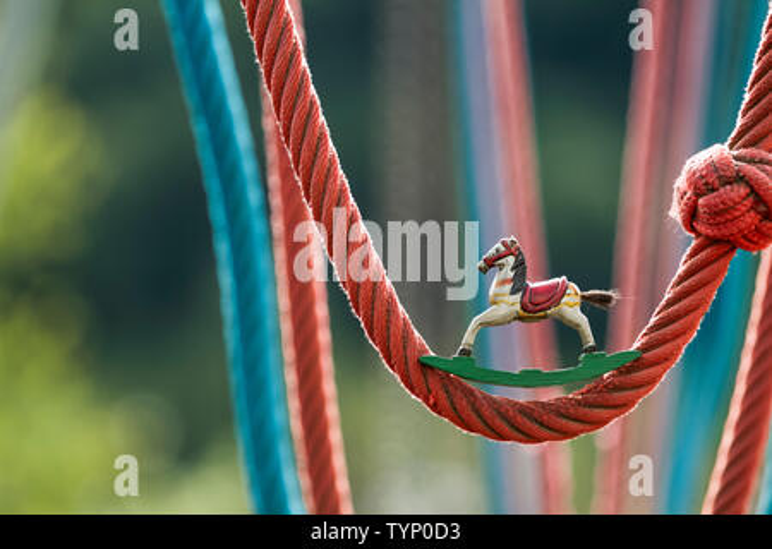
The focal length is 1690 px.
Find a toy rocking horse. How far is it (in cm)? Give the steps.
Pixel: (532, 311)
Edges: (421, 357), (639, 352)
Apparent size = sqrt((639 - 421)^2 + (357 - 352)^2) = 218 px
Physical size: about 8.9 cm
Depth = focal length * physical size / apparent size = 1690 * 8.9 / 218 = 69.0 cm
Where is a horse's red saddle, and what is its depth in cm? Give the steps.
Pixel: (542, 295)
Edges: (520, 306), (566, 282)
Apparent size = sqrt((566 - 520)^2 + (306 - 282)^2) = 52 px
Physical size: about 2.1 cm
Depth = focal length * physical size / apparent size = 1690 * 2.1 / 52 = 68.2 cm
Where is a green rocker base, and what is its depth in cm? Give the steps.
Pixel: (532, 374)
Edges: (421, 362), (639, 355)
Apparent size = sqrt((639 - 421)^2 + (362 - 355)^2) = 218 px
Physical size: about 8.9 cm
Depth = focal length * physical size / apparent size = 1690 * 8.9 / 218 = 69.0 cm
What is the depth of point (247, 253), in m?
0.800
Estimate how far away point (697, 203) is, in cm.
69.7
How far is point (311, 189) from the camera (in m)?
0.694
